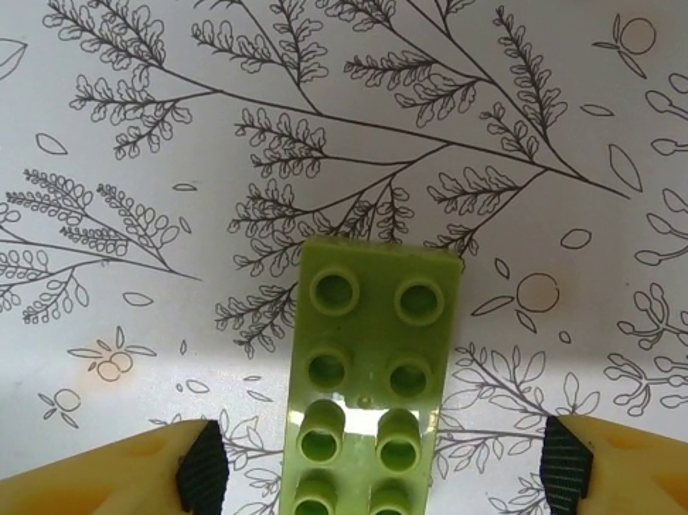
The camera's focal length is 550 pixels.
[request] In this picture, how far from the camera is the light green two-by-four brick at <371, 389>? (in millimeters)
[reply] about 113 mm
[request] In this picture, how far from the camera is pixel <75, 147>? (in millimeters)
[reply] about 118 mm
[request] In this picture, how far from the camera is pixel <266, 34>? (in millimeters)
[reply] about 109 mm
